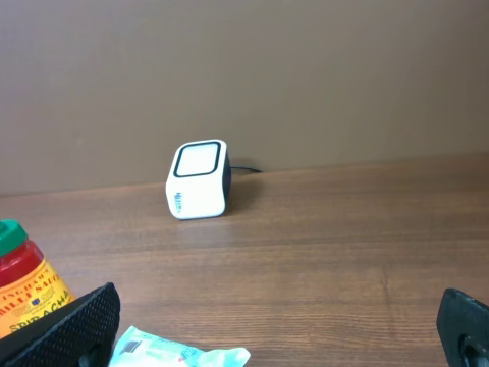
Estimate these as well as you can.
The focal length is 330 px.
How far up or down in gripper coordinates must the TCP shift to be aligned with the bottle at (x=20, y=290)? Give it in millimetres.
down 97

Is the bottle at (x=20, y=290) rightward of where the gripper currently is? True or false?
false

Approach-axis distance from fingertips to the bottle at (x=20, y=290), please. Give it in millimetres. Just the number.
109

